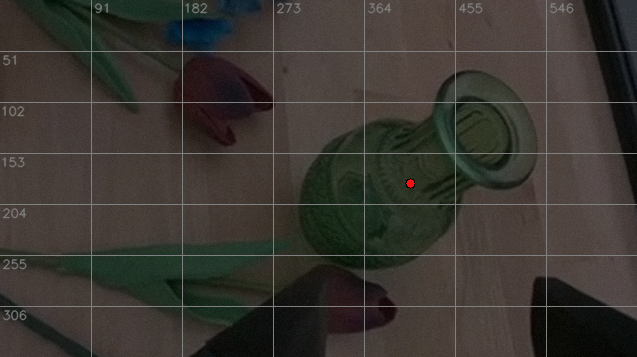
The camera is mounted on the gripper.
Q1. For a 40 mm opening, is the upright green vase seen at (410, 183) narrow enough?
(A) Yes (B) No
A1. (B) No

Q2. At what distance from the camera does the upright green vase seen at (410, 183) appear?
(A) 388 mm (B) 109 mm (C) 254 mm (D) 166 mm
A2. (C) 254 mm

